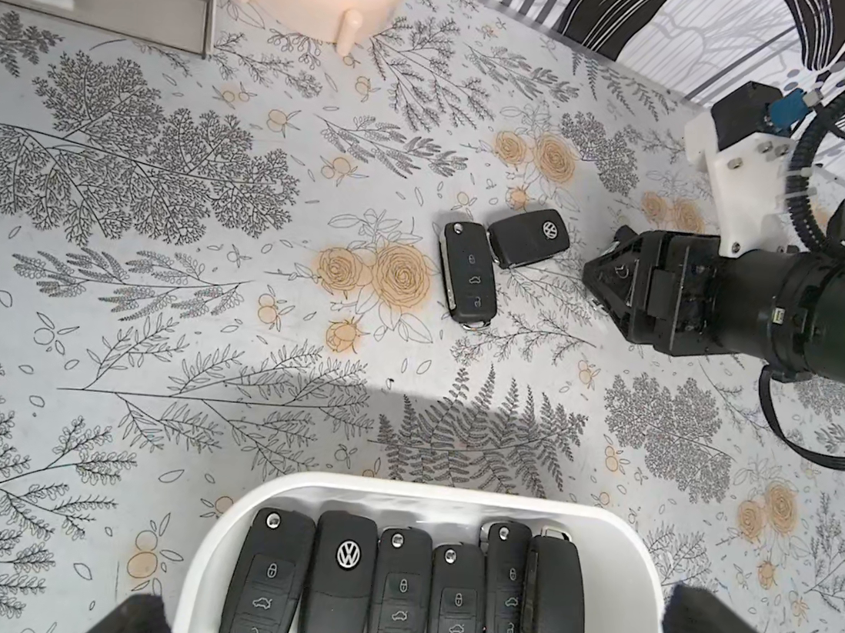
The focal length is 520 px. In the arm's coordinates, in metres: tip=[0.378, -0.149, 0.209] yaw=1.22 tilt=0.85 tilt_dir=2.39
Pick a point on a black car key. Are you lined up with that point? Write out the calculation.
Black car key: pixel (268, 573)
Spot straight below the gripper: (257, 534)
Gap right in the picture ~ 0.006 m
Gap up in the picture ~ -0.017 m
Picture right, in the arm's axes = (cos(yaw), sin(yaw)) = (cos(1.22), sin(1.22)) = (0.344, 0.939)
Picture up, in the arm's axes = (-sin(yaw), cos(yaw)) = (-0.939, 0.344)
Move = gap right * picture right + gap up * picture up = 0.006 * (0.344, 0.939) + (-0.017) * (-0.939, 0.344) = (0.018, 0.000) m
Goal = tip + move = (0.378, -0.149) + (0.018, 0.000) = (0.396, -0.149) m
Distance to move = sqrt(0.018**2 + 0.000**2) = 0.018 m
Lined up (within 0.02 m)? 0.018 < 0.02, so yes
